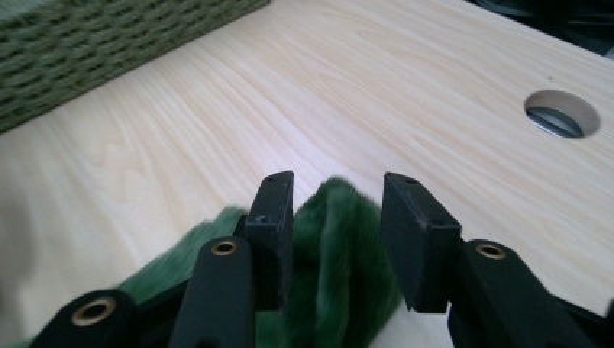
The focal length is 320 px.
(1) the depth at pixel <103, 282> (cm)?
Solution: Approx. 18.8 cm.
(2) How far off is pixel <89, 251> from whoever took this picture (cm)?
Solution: Approx. 19.9 cm.
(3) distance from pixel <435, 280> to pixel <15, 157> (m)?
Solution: Approx. 0.319 m.
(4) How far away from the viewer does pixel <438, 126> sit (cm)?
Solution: Approx. 23.4 cm.
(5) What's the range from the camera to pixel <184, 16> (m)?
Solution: Approx. 0.297 m.
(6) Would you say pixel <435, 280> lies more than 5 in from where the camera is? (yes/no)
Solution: No.
